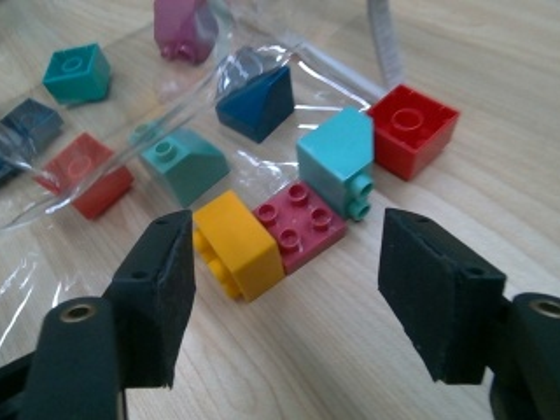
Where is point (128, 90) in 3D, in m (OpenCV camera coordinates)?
(-0.100, -0.079, 0.243)

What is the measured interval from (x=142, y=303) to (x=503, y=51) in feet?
0.780

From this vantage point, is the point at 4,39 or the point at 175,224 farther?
the point at 4,39

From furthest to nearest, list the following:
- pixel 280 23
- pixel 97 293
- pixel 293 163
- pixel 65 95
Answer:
pixel 280 23 → pixel 65 95 → pixel 293 163 → pixel 97 293

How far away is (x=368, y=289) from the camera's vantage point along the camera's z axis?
155mm

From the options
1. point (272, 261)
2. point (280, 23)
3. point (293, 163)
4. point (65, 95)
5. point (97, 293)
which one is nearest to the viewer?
point (272, 261)

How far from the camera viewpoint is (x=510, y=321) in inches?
2.70

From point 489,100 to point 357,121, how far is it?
87 millimetres

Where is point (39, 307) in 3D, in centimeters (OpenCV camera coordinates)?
(-11.0, 4.5, 16.6)

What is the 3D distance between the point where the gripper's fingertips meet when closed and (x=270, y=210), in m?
0.055

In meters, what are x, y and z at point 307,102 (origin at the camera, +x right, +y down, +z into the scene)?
(0.015, -0.061, 0.216)

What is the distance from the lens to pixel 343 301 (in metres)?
0.154

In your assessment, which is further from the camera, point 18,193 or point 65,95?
point 65,95

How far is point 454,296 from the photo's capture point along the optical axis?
7.2 centimetres

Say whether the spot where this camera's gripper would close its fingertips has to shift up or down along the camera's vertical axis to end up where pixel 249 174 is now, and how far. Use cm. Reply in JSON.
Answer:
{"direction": "up", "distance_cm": 2.5}

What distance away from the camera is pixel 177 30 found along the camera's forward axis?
238mm

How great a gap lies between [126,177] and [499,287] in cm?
17.1

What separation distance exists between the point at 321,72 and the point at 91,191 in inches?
5.69

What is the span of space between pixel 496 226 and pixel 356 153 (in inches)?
2.66

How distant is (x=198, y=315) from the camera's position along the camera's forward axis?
157mm

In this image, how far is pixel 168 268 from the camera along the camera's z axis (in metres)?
0.074

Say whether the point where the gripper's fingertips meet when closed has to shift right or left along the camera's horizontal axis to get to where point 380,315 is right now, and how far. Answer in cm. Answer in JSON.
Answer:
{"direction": "right", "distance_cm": 3.7}

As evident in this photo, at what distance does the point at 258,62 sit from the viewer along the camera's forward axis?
19.1cm

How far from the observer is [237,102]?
19.5 centimetres

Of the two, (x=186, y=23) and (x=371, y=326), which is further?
(x=186, y=23)

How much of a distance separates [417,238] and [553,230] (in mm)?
111

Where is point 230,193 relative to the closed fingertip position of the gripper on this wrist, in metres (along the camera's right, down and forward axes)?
(-0.021, -0.013, 0.037)
